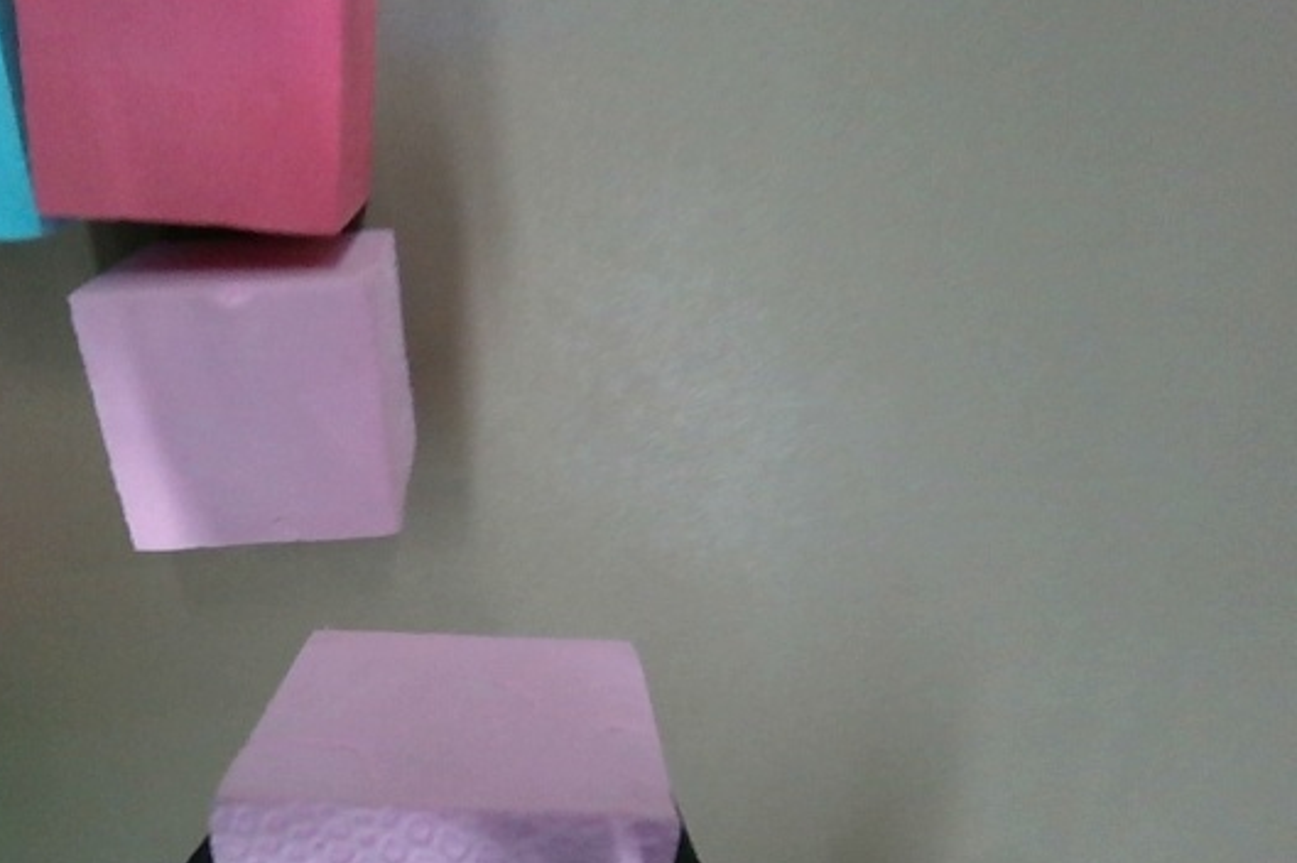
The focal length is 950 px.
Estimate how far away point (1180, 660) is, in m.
0.316
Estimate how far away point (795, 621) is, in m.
0.302
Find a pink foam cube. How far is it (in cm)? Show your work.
Location: (449, 832)
Opposite edges: (214, 851), (673, 851)
Size in the image = 673 − 214 = 459 px
Physical size ≈ 6.0 cm
Distance = focal length × physical size ÷ size in the image = 950 × 6.0 ÷ 459 = 12.4 cm
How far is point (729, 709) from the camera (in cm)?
31.5
